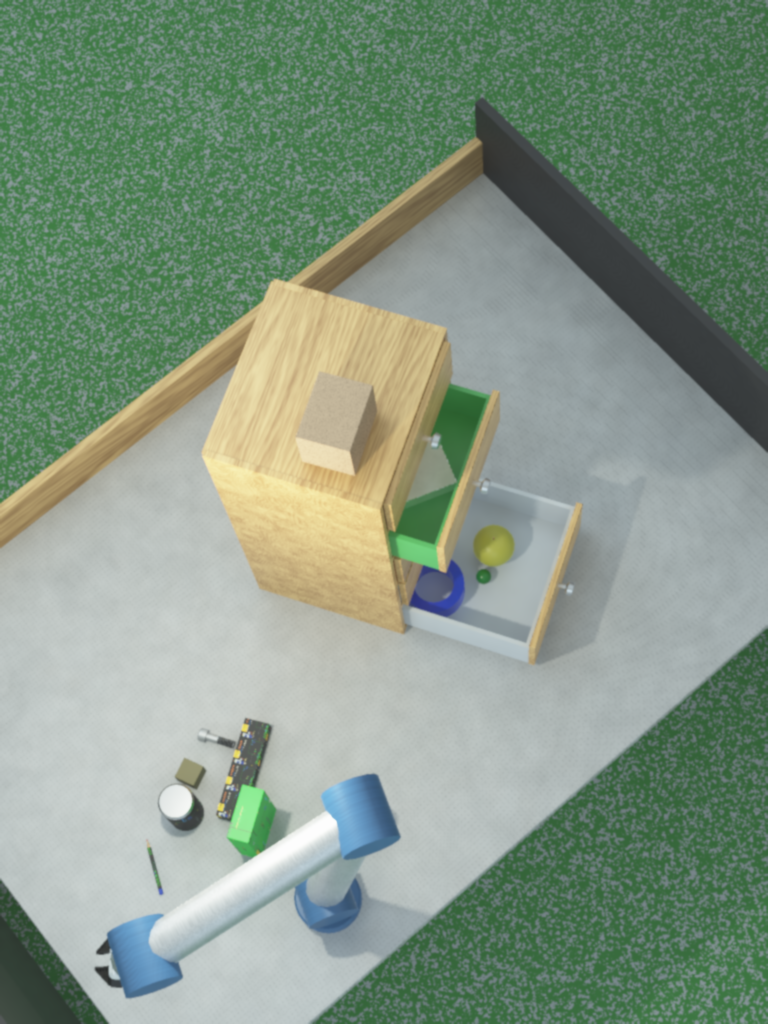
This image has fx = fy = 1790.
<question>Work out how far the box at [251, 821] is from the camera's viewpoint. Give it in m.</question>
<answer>~3.13 metres</answer>
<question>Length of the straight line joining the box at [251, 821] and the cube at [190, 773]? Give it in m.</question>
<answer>~0.23 metres</answer>
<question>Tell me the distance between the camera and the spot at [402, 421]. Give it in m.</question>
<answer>~2.81 metres</answer>
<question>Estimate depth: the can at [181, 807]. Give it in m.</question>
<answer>~3.20 metres</answer>
